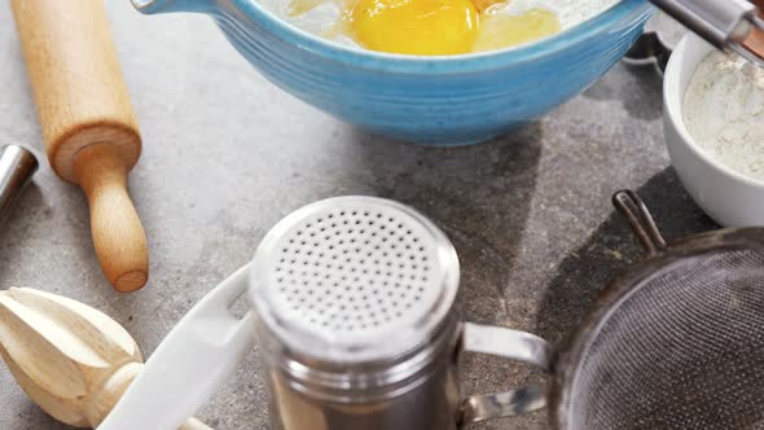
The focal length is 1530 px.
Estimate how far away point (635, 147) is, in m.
0.716
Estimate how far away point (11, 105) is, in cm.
75.8
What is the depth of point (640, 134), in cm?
72.3
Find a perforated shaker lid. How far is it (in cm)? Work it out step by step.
Pixel: (354, 279)
Edges: (250, 289), (457, 273)
Apparent size = sqrt((457 - 250)**2 + (289 - 273)**2) = 208 px
Real size ~ 7.1 cm
Depth = focal length * real size / apparent size = 1530 * 7.1 / 208 = 52.2 cm
